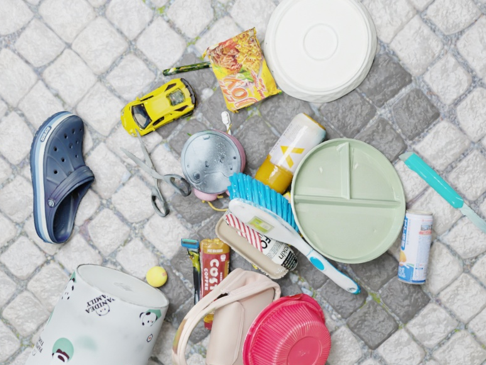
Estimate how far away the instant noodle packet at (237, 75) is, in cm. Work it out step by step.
Opposite edges: (228, 38), (256, 102)
Real size across the line of sight: about 12.6 cm
Size in pixels = sqrt((256 - 228)^2 + (102 - 38)^2) = 70 px
Focal length: about 580 px
Distance from the camera = focal length * real size / size in pixels = 580 * 12.6 / 70 = 104.4 cm
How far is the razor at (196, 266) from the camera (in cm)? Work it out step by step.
Opposite edges: (183, 238), (197, 301)
Real size across the line of sight: about 12.8 cm
Size in pixels = sqrt((197 - 183)^2 + (301 - 238)^2) = 65 px
Distance from the camera = focal length * real size / size in pixels = 580 * 12.8 / 65 = 114.2 cm
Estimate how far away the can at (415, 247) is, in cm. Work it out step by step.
Opposite edges: (419, 211), (410, 283)
Real size across the line of sight: about 13.7 cm
Size in pixels = sqrt((419 - 410)^2 + (283 - 211)^2) = 73 px
Distance from the camera = focal length * real size / size in pixels = 580 * 13.7 / 73 = 108.8 cm
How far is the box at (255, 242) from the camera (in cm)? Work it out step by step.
Opposite edges: (218, 220), (293, 269)
Real size across the line of sight: about 16.5 cm
Size in pixels = sqrt((293 - 218)^2 + (269 - 220)^2) = 90 px
Distance from the camera = focal length * real size / size in pixels = 580 * 16.5 / 90 = 106.3 cm
